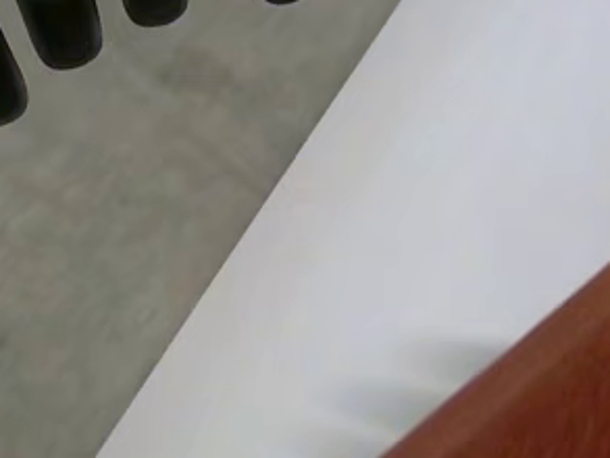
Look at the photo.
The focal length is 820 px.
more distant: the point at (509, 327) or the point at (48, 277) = the point at (48, 277)
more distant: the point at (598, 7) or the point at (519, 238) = the point at (598, 7)
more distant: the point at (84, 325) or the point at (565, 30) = the point at (84, 325)
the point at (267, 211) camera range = 24 in
